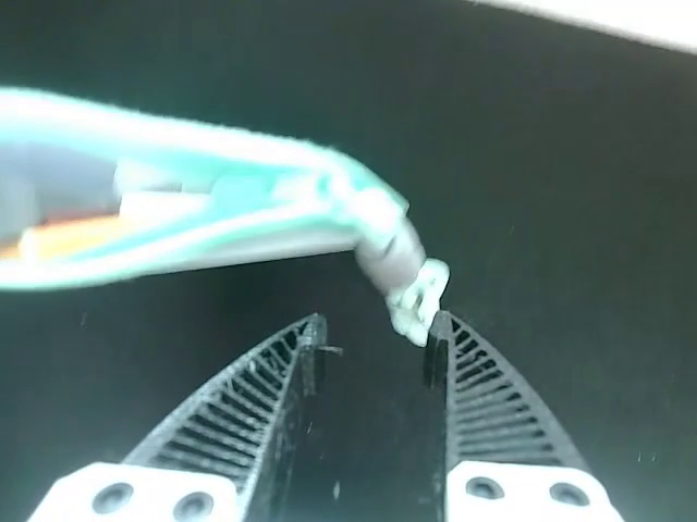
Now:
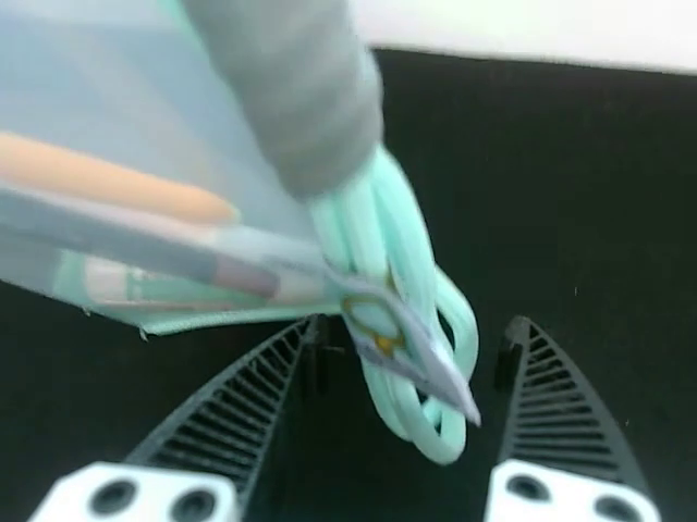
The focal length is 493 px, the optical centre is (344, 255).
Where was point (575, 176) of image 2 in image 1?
[525, 114]
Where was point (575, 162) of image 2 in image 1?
[527, 101]
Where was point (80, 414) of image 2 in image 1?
[182, 288]
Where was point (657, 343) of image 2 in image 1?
[552, 247]
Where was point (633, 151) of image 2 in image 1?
[571, 94]
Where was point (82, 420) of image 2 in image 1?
[185, 291]
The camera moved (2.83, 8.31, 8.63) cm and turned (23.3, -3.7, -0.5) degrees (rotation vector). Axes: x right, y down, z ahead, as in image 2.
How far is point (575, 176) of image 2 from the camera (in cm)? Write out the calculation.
In image 1: (525, 114)
Lens distortion: small
Corrected for the turn = (525, 114) rotated by (-23.3, 3.7, 0.5) degrees = (557, 319)
Shift in y = 319 - 176 = 143 px
Pixels from centre = 319 - 255 = 64 px
Depth = (focal length * move down - pixels from centre * move ahead) / shift = (493 * 8.31 - 64 * 8.63) / 143 = (4096.83 - 552.32) / 143 = 3544.51 / 143 = 24.8 cm
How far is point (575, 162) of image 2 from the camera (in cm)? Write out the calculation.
In image 1: (527, 101)
Lens distortion: small
Corrected for the turn = (527, 101) rotated by (-23.3, 3.7, 0.5) degrees = (557, 307)
Shift in y = 307 - 162 = 145 px
Pixels from centre = 307 - 255 = 52 px
Depth = (focal length * move down - pixels from centre * move ahead) / shift = (493 * 8.31 - 52 * 8.63) / 145 = (4096.83 - 448.76) / 145 = 3648.07 / 145 = 25.2 cm
